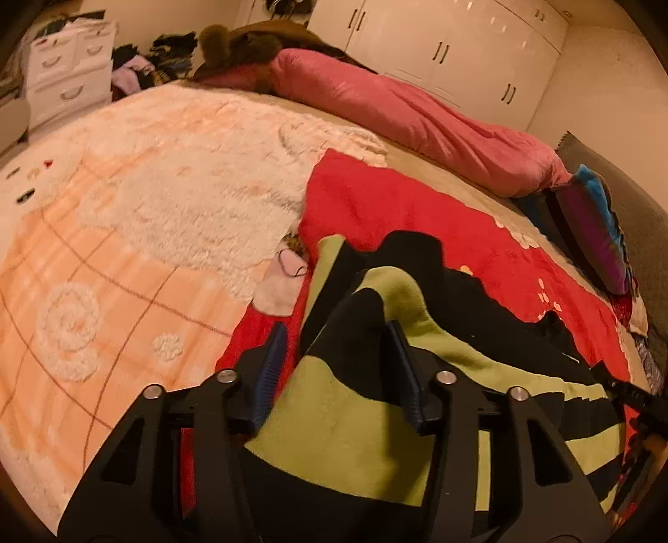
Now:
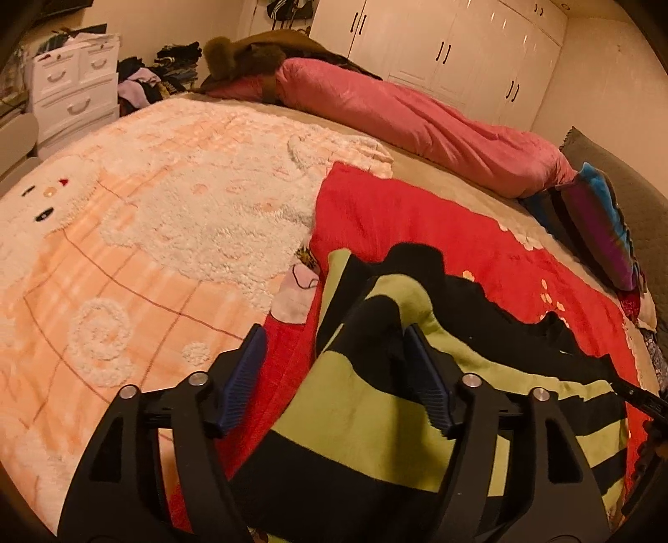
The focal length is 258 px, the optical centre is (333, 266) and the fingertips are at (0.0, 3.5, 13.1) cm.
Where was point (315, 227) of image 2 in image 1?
[305, 212]
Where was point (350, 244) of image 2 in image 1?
[343, 230]
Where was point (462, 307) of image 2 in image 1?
[461, 303]
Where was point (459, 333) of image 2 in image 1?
[458, 331]
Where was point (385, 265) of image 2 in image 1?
[378, 255]
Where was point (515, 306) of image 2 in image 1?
[514, 304]
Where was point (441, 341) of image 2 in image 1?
[438, 341]
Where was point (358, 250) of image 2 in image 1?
[352, 237]
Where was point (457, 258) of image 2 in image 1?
[455, 253]
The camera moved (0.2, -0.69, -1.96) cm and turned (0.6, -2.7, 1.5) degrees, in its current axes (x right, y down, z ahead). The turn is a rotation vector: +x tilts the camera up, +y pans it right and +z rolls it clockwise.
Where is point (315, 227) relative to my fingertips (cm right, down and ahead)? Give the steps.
Same point in image 1: (305, 212)
Lens distortion: too large to triangulate
Depth: about 20.6 cm
Right of the camera = (x - centre x) * depth / focal length = (315 - 333) * 20.6 / 258 = -1.4 cm
Down from the camera = (y - centre y) * depth / focal length = (227 - 266) * 20.6 / 258 = -3.1 cm
From the fingertips = (right, down, depth) - fingertips = (-1.4, -3.1, 20.6) - (0.0, 3.5, 13.1) = (-1.4, -6.6, 7.5) cm
Would closing now pinch that exact spot? no
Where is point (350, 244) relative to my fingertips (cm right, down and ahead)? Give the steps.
Same point in image 1: (343, 230)
Lens distortion: small
With the camera's turn undone = (343, 230) rotated by (-0.6, 2.7, -1.5) degrees = (354, 232)
Parallax in y = 232 - 244 = -12 px
Pixels from centre = 232 - 266 = -34 px
Depth = (focal length * move down - pixels from centre * move ahead) / parallax = (258 * (-0.69) - (-34) * (-1.96)) / (-12) = (-178.02 - 66.64) / (-12) = -244.66 / (-12) = 20.4 cm
Right of the camera = (x - centre x) * depth / focal length = (350 - 333) * 20.4 / 258 = 1.3 cm
Down from the camera = (y - centre y) * depth / focal length = (244 - 266) * 20.4 / 258 = -1.7 cm
From the fingertips = (right, down, depth) - fingertips = (1.3, -1.7, 20.4) - (0.0, 3.5, 13.1) = (1.3, -5.2, 7.3) cm
Would closing now pinch that exact spot? no
